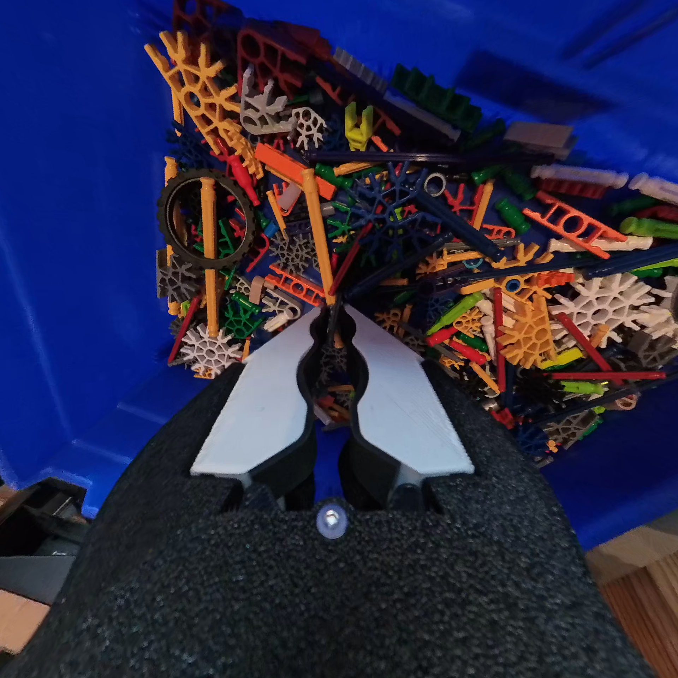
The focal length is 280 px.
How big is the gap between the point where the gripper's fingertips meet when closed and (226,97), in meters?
0.100

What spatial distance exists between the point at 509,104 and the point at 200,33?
0.381 feet

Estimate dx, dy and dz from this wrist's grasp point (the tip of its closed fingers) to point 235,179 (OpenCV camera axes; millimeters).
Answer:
(-48, -59, -19)

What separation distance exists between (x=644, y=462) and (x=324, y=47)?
225mm

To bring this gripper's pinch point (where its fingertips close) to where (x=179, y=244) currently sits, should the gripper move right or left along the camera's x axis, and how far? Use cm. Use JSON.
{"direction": "left", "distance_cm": 7.7}

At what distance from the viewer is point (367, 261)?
13.9cm

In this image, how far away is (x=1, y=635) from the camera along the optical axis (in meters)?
0.253

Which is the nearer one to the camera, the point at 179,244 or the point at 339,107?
the point at 339,107

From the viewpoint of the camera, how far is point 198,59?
4.11 inches

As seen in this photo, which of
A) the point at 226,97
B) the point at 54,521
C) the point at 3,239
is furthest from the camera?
the point at 54,521

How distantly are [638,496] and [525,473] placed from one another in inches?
5.24

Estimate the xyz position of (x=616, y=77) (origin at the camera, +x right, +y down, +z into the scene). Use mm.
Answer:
(63, -60, 65)

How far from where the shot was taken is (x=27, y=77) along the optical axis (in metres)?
0.081

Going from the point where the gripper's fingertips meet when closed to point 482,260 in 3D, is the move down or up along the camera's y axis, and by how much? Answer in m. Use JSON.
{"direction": "up", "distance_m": 0.022}

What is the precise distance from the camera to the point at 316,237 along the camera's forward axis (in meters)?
0.130

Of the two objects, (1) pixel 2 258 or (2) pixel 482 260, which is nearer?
(1) pixel 2 258

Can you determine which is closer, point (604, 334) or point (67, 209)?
point (67, 209)

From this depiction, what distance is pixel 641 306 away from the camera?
125 mm

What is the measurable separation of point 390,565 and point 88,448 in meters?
0.172

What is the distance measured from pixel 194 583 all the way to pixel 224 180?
0.141 meters

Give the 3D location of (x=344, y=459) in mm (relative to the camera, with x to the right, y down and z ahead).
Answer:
(3, 77, 182)

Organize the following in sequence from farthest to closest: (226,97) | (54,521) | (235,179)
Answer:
1. (54,521)
2. (235,179)
3. (226,97)

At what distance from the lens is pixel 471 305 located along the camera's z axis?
13.8cm

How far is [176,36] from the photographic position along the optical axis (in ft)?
0.350

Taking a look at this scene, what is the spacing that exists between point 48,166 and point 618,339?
0.774ft

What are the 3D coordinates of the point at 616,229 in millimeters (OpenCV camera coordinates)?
(117, -46, 120)

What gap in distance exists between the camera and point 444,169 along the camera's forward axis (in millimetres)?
118
